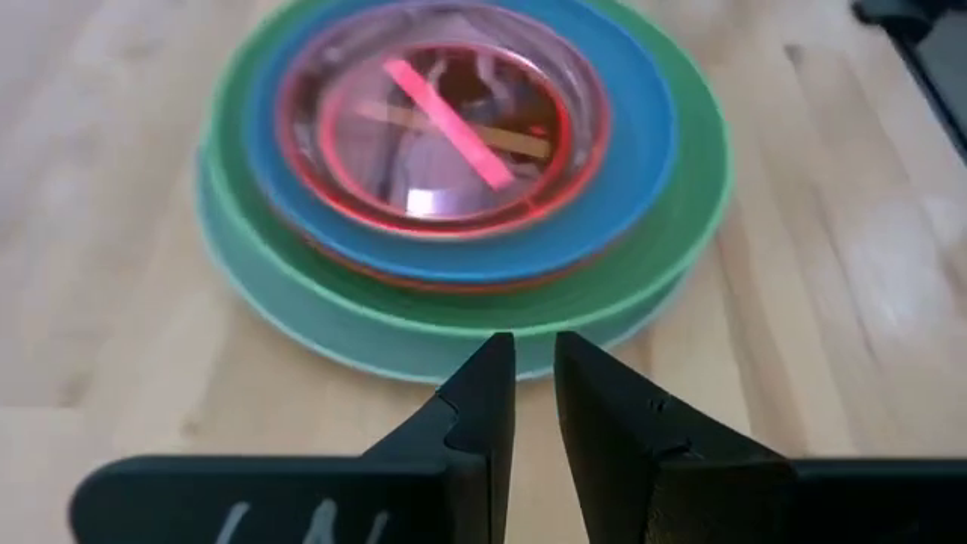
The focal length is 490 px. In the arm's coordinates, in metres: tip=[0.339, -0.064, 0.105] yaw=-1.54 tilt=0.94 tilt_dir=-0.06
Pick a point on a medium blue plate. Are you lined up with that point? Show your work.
Medium blue plate: at (519, 256)
Going straight down, the gripper lands at: (485, 463)
Error right in the image ≈ 0.008 m
Error up in the image ≈ 0.072 m
Image right, in the arm's axes = (cos(yaw), sin(yaw)) = (cos(-1.54), sin(-1.54)) = (0.031, -1.000)
Image up, in the arm's axes = (-sin(yaw), cos(yaw)) = (1.000, 0.031)
Move = error right × image right + error up × image up = 0.008 × (0.031, -1.000) + 0.072 × (1.000, 0.031) = (0.072, -0.006) m
Goal = tip + move = (0.339, -0.064) + (0.072, -0.006) = (0.411, -0.070) m
Distance to move = √(0.072² + (-0.006)²) = 0.072 m
Lined up (within 0.02 m)? 0.072 ≥ 0.02, so no
